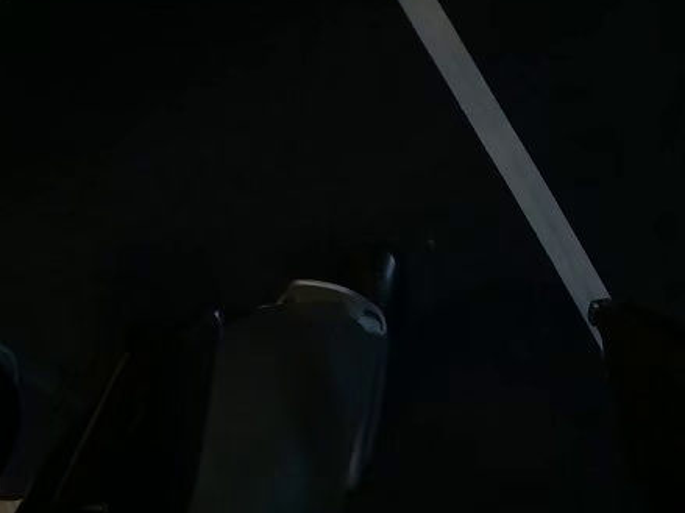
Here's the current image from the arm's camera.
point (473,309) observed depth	61.3cm.
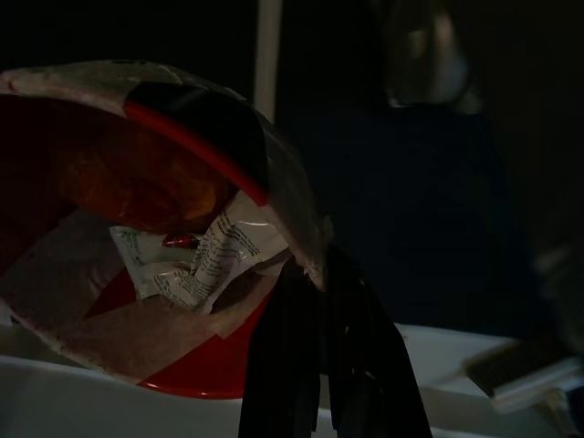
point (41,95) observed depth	7.3cm.
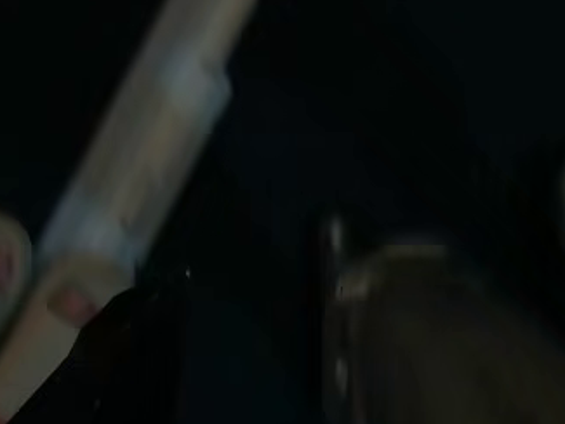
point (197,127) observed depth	62.6cm.
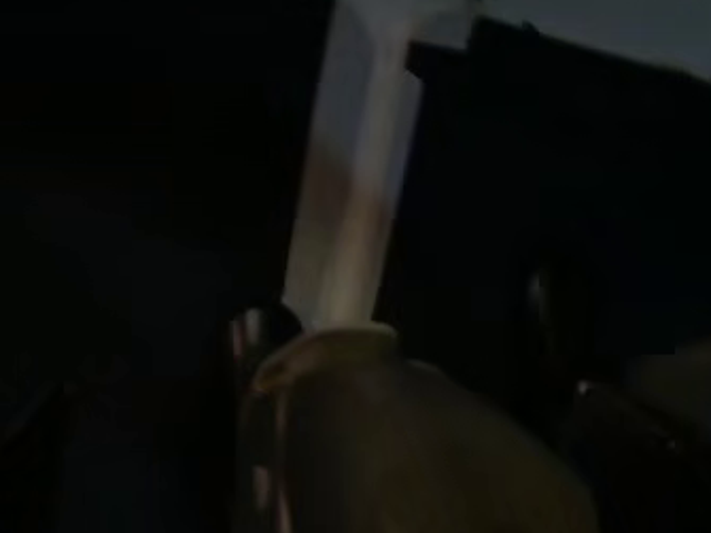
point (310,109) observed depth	61.4cm.
